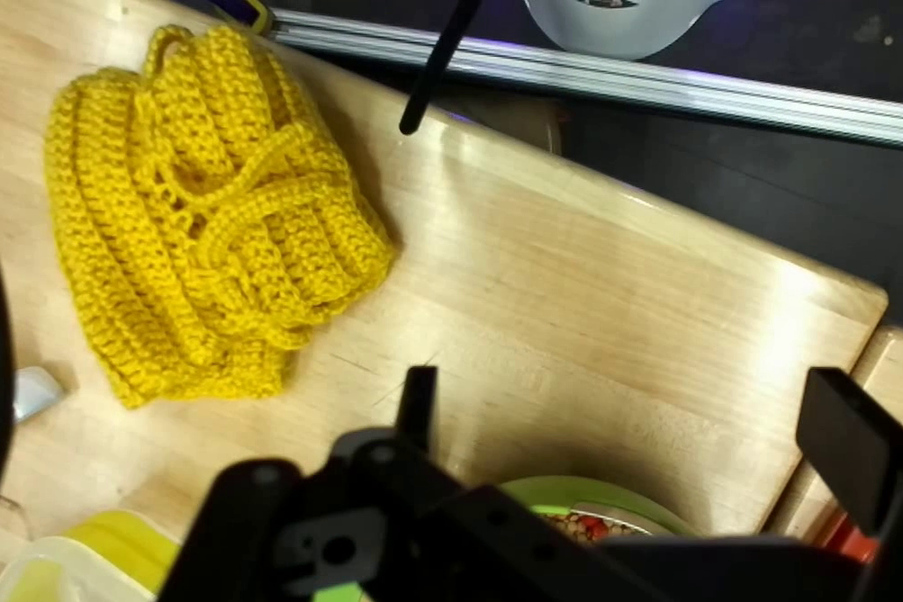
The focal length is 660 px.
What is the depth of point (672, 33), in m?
0.471
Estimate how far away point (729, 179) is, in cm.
130.7
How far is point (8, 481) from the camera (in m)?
0.435
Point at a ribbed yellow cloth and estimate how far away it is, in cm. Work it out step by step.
Position in the image: (222, 241)
Edges: (114, 69), (284, 372)
Size in the image = sqrt((284 - 114)^2 + (372 - 69)^2) = 347 px
Real size: about 17.6 cm
Depth = focal length * real size / size in the image = 660 * 17.6 / 347 = 33.5 cm
